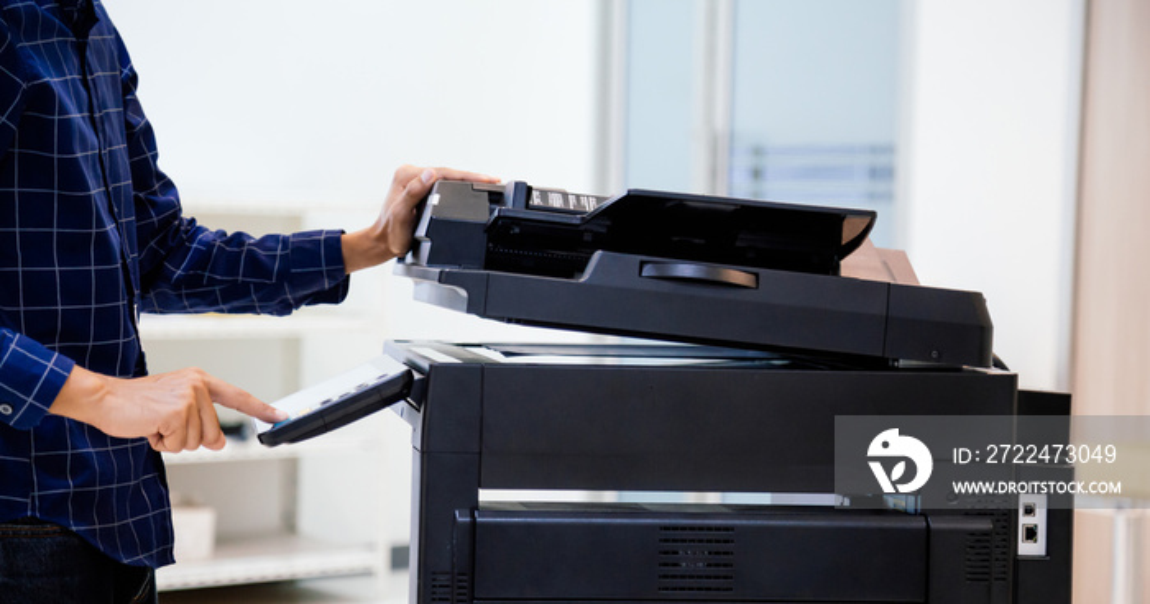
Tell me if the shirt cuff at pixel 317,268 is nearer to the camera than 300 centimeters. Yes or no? yes
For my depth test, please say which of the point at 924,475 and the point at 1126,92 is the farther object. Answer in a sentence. The point at 1126,92 is further.
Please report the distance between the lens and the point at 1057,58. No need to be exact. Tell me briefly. Around 205 centimeters.
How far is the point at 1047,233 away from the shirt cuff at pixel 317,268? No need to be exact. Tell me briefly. Estimated: 86 centimeters.
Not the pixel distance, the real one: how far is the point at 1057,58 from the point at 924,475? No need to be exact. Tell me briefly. roughly 80 centimeters
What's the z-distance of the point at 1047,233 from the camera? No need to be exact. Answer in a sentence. I'd say 205 centimeters.
